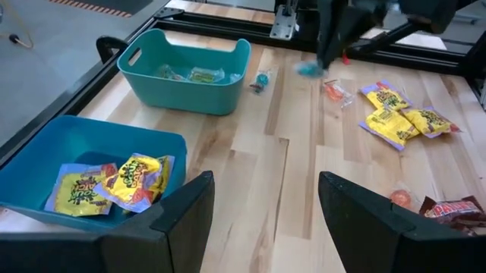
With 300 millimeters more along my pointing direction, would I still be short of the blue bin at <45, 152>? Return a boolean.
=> False
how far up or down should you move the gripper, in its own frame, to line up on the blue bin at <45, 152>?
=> Down by 67 millimeters.
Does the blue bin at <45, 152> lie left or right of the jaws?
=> Left.
